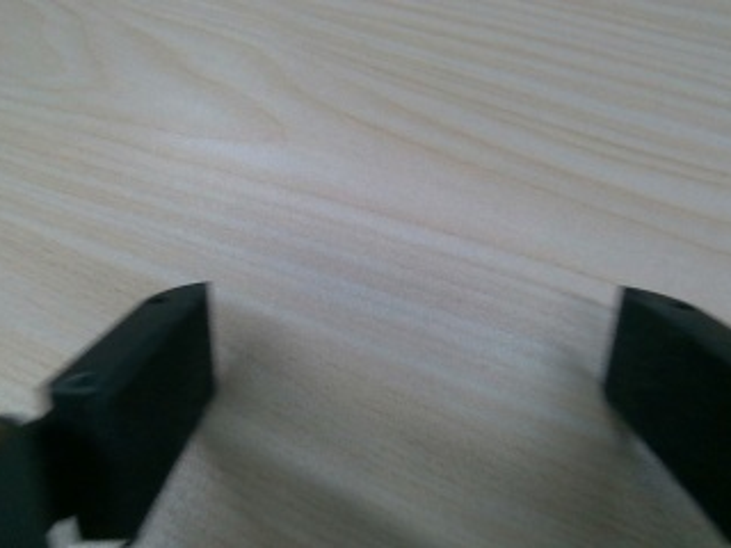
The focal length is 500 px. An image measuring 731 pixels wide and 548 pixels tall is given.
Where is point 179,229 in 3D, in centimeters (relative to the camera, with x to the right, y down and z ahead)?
(-4.5, -1.1, 11.9)

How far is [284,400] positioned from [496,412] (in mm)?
43

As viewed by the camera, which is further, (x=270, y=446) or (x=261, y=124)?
(x=261, y=124)

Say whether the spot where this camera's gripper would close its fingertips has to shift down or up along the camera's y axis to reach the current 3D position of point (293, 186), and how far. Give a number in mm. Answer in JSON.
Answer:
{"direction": "up", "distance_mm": 29}

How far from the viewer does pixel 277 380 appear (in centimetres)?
10.3

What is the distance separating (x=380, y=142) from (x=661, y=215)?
73 millimetres

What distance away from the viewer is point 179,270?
0.373 ft

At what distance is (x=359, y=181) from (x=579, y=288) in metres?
0.058

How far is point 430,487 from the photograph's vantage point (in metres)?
0.094

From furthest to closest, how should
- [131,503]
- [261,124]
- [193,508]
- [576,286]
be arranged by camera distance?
1. [261,124]
2. [576,286]
3. [193,508]
4. [131,503]

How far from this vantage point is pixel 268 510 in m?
0.092

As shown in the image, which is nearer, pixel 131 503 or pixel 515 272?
pixel 131 503

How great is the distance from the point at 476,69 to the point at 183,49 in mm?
87

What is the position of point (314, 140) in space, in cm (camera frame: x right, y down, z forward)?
(-1.4, -3.6, 13.2)

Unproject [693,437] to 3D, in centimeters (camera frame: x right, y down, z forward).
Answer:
(4.6, 2.3, 7.0)

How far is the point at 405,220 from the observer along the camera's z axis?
0.397 ft

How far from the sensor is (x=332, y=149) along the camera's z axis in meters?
0.131

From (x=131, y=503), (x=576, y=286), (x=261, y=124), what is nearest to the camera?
(x=131, y=503)

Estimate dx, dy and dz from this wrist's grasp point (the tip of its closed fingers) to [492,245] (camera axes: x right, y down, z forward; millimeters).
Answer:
(23, -13, 6)

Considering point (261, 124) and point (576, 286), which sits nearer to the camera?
point (576, 286)

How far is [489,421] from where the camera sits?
100 mm

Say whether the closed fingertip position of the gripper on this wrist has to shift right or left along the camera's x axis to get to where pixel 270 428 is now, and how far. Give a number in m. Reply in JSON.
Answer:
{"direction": "left", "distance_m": 0.027}

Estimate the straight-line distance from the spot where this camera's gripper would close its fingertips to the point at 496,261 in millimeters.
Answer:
25

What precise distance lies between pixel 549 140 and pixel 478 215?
0.033 metres

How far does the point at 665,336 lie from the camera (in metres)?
0.074

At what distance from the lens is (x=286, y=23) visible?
0.154m

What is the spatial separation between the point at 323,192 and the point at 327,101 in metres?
0.032
